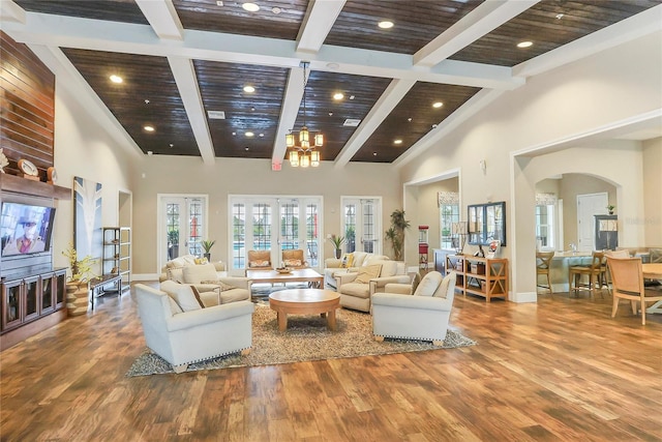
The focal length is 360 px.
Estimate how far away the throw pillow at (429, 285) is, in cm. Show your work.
Endpoints: (437, 271), (422, 296)
True size: about 34.4 cm
Apparent size = sqrt((437 - 422)^2 + (296 - 271)^2) = 29 px
Depth = focal length * true size / apparent size = 360 * 34.4 / 29 = 427.0 cm
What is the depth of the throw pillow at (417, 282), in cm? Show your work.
Endpoints: (421, 275), (412, 294)
True size: about 27.0 cm
Apparent size = sqrt((421 - 412)^2 + (294 - 275)^2) = 21 px
Depth = focal length * true size / apparent size = 360 * 27.0 / 21 = 462.9 cm
